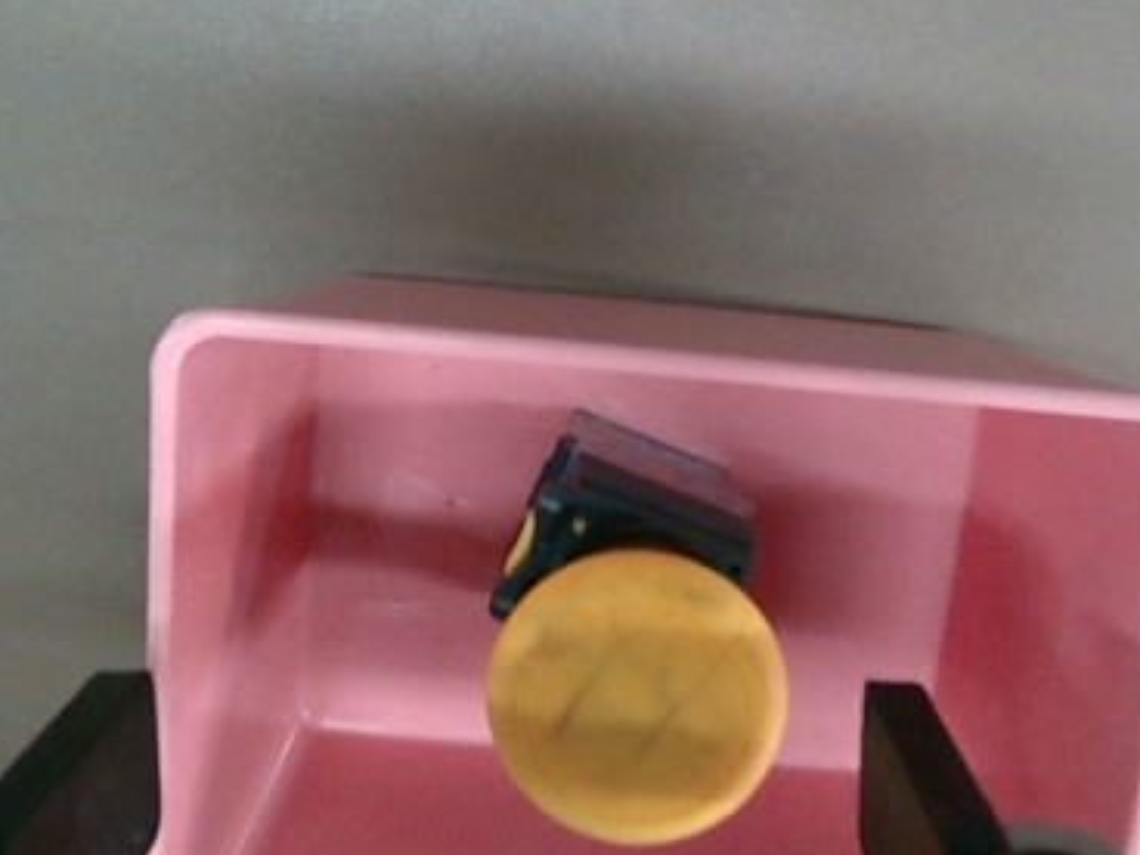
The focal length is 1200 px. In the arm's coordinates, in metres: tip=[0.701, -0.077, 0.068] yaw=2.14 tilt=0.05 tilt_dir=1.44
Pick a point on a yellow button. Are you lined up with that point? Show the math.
Yellow button: at (636, 673)
Going straight down, the gripper lands at: (520, 710)
Error right in the picture ≈ 0.016 m
Error up in the picture ≈ 0.011 m
Picture right, in the arm's axes = (cos(yaw), sin(yaw)) = (cos(2.14), sin(2.14)) = (-0.539, 0.842)
Picture up, in the arm's axes = (-sin(yaw), cos(yaw)) = (-0.842, -0.539)
Move = error right * picture right + error up * picture up = 0.016 * (-0.539, 0.842) + 0.011 * (-0.842, -0.539) = (-0.018, 0.008) m
New position = tip + move = (0.701, -0.077) + (-0.018, 0.008) = (0.683, -0.069) m
Length of the move = sqrt((-0.018)^2 + 0.008^2) = 0.01970 m
Lined up (within 0.02 m)? 0.01970 < 0.02, so yes
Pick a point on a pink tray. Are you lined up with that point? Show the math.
Pink tray: at (986, 525)
Going straight down, the gripper lands at: (520, 710)
Error right in the picture ≈ 0.087 m
Error up in the picture ≈ 0.002 m
Picture right, in the arm's axes = (cos(yaw), sin(yaw)) = (cos(2.14), sin(2.14)) = (-0.539, 0.842)
Picture up, in the arm's axes = (-sin(yaw), cos(yaw)) = (-0.842, -0.539)
Move = error right * picture right + error up * picture up = 0.087 * (-0.539, 0.842) + 0.002 * (-0.842, -0.539) = (-0.049, 0.072) m
New position = tip + move = (0.701, -0.077) + (-0.049, 0.072) = (0.652, -0.005) m
Length of the move = sqrt((-0.049)^2 + 0.072^2) = 0.087 m
Lined up (within 0.02 m)? 0.087 >= 0.02, so no
